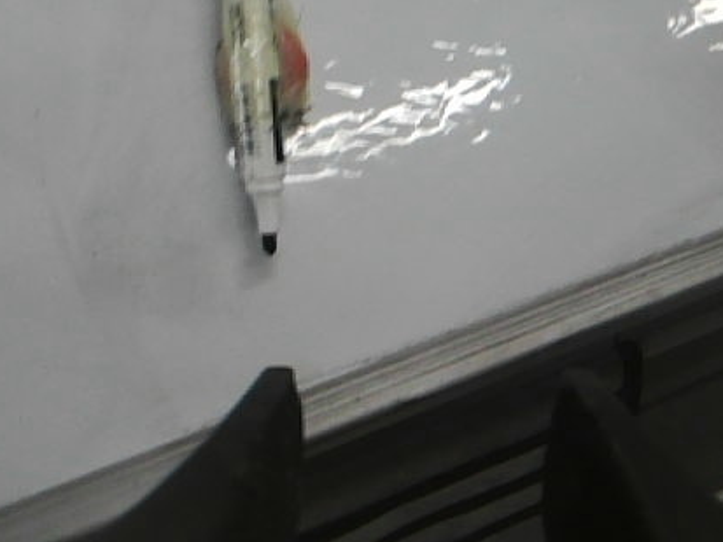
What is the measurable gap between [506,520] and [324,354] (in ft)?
0.80

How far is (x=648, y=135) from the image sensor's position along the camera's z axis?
32.4 cm

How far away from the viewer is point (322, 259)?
12.11 inches

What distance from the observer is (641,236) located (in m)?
0.33

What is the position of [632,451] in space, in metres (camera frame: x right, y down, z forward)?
(0.029, 0.019, 0.092)

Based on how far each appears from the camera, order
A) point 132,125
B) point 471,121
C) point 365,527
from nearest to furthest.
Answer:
point 132,125, point 471,121, point 365,527

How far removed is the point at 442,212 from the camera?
0.31 meters

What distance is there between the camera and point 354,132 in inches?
11.91

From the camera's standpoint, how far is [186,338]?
0.994 ft

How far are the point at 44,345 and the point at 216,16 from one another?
121 millimetres

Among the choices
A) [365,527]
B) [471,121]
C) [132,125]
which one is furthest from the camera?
[365,527]

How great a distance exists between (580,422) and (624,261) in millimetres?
245

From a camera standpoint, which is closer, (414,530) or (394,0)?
(394,0)

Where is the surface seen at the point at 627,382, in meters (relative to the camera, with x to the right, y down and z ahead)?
(0.140, 0.059, 0.455)

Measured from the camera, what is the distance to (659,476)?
8.7 centimetres

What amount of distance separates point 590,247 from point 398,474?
0.529 ft

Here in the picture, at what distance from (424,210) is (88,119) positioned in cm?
11.8

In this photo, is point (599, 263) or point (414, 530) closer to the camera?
point (599, 263)

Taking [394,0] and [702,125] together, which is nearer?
[394,0]

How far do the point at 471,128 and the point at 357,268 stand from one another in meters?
0.07

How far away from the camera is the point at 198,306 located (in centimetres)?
30.2

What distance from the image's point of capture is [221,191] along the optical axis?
297 mm

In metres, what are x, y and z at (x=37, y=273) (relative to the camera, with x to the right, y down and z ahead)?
(-0.104, 0.000, 0.290)
